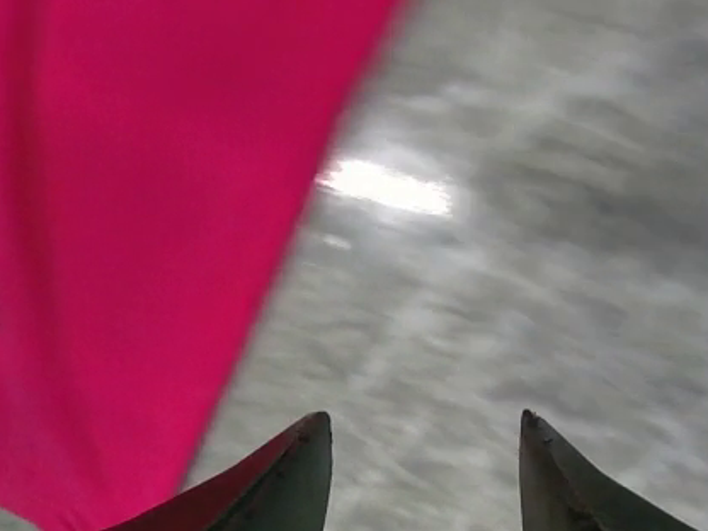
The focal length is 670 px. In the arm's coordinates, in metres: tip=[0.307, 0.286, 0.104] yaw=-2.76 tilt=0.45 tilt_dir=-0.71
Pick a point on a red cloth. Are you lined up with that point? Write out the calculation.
Red cloth: pixel (113, 113)
Going straight down, the gripper lands at: (490, 281)
Gap right in the picture ≈ -0.127 m
Gap up in the picture ≈ 0.053 m
Picture right, in the arm's axes = (cos(yaw), sin(yaw)) = (cos(-2.76), sin(-2.76)) = (-0.928, -0.372)
Picture up, in the arm's axes = (-sin(yaw), cos(yaw)) = (0.372, -0.928)
Move = gap right * picture right + gap up * picture up = -0.127 * (-0.928, -0.372) + 0.053 * (0.372, -0.928) = (0.138, -0.002) m
Goal = tip + move = (0.307, 0.286) + (0.138, -0.002) = (0.445, 0.284) m
Distance to move = sqrt(0.138^2 + (-0.002)^2) = 0.138 m
Lined up (within 0.02 m)? 0.138 >= 0.02, so no
